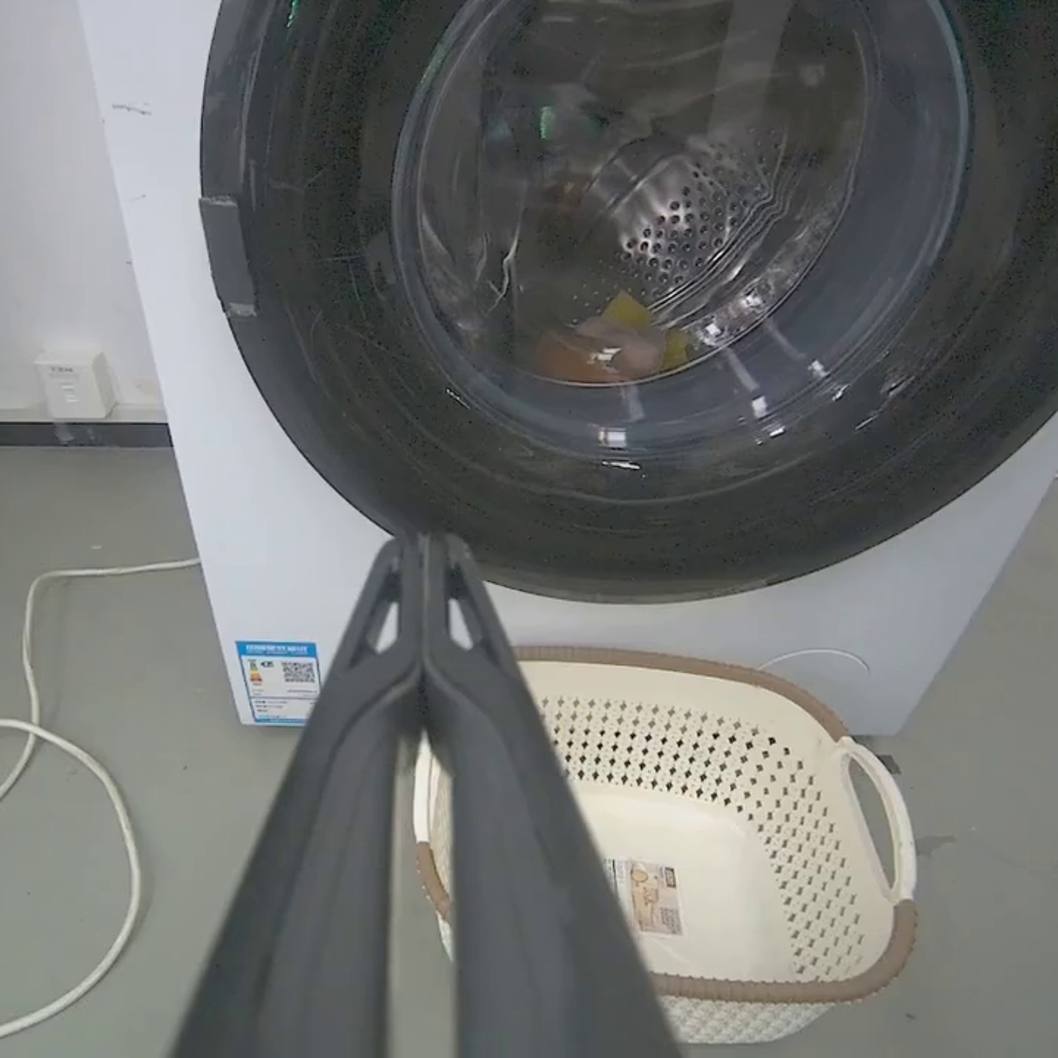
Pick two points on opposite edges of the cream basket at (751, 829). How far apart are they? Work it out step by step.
True size ≈ 25.3 cm
Edge pixels: (681, 658), (825, 1010)
Size in pixels = √((825 - 681)² + (1010 - 658)²) = 380 px
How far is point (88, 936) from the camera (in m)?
0.560
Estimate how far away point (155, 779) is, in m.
0.671
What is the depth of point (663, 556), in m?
0.490
